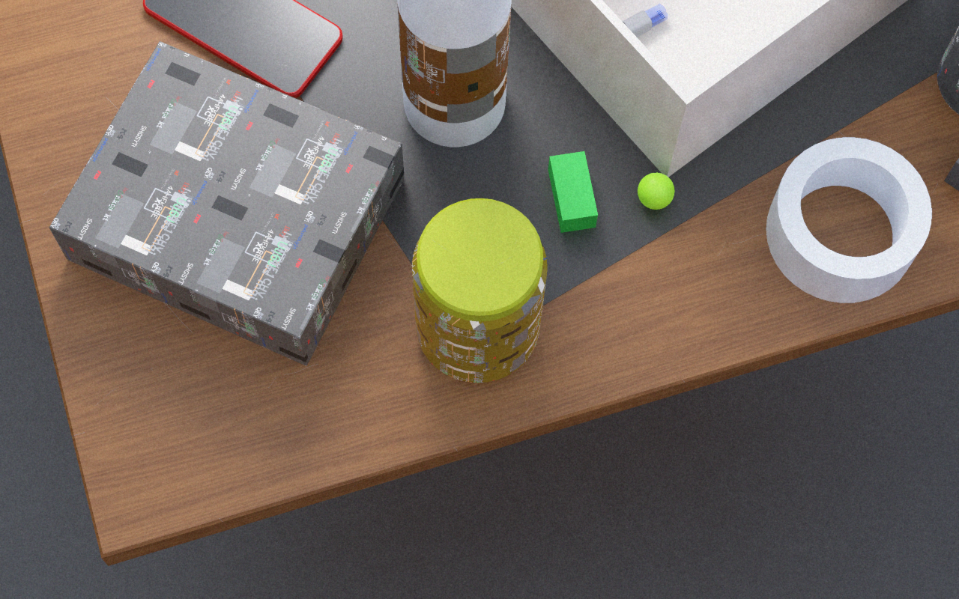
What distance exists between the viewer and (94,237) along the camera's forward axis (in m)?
1.201

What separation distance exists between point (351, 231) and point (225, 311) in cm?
10.1

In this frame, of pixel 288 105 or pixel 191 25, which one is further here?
pixel 191 25

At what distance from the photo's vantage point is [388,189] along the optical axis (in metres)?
1.248

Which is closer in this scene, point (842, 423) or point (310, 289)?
point (310, 289)

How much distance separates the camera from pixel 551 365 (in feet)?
4.060

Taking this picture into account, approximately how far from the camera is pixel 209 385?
1229 mm

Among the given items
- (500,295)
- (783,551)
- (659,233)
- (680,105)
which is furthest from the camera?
(783,551)

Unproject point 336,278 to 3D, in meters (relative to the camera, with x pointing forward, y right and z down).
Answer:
(1.207, -0.099, -0.015)

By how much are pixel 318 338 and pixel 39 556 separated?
2.428 feet

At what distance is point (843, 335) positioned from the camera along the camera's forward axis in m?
1.251

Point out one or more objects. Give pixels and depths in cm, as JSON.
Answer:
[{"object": "jar", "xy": [479, 290], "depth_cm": 111.1}, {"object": "box", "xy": [231, 201], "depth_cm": 121.1}]

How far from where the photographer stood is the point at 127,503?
119.9 cm

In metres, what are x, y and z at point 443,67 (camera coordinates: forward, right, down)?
(1.181, -0.024, -0.156)

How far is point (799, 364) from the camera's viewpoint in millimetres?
1924

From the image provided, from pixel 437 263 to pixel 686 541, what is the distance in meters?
0.825

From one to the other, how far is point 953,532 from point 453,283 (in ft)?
3.105

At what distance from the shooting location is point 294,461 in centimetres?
121.1
